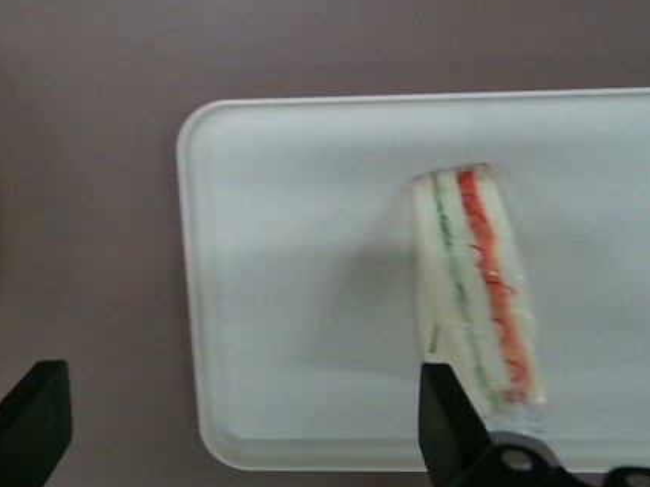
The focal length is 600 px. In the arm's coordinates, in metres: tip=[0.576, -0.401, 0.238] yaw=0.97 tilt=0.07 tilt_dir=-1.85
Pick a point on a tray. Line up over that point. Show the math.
Tray: pixel (305, 202)
Where the gripper would land: (297, 193)
Gap right in the picture ≈ 0.006 m
Gap up in the picture ≈ -0.007 m
Picture right, in the arm's axes = (cos(yaw), sin(yaw)) = (cos(0.97), sin(0.97)) = (0.565, 0.825)
Picture up, in the arm's axes = (-sin(yaw), cos(yaw)) = (-0.825, 0.565)
Move = gap right · picture right + gap up · picture up = 0.006 · (0.565, 0.825) + (-0.007) · (-0.825, 0.565) = (0.009, 0.001) m
Target = tip + move = (0.576, -0.401) + (0.009, 0.001) = (0.585, -0.400) m
Distance to move = √(0.009² + 0.001²) = 0.009 m
Lined up before the move (within 0.02 m)? 0.009 < 0.02, so yes
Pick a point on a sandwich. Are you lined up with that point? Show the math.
Sandwich: pixel (482, 287)
Where the gripper would land: (297, 193)
Gap right in the picture ≈ 0.108 m
Gap up in the picture ≈ -0.041 m
Picture right, in the arm's axes = (cos(yaw), sin(yaw)) = (cos(0.97), sin(0.97)) = (0.565, 0.825)
Picture up, in the arm's axes = (-sin(yaw), cos(yaw)) = (-0.825, 0.565)
Move = gap right · picture right + gap up · picture up = 0.108 · (0.565, 0.825) + (-0.041) · (-0.825, 0.565) = (0.095, 0.066) m
Target = tip + move = (0.576, -0.401) + (0.095, 0.066) = (0.671, -0.335) m
Distance to move = √(0.095² + 0.066²) = 0.116 m
Lined up (within 0.02 m)? 0.116 ≥ 0.02, so no
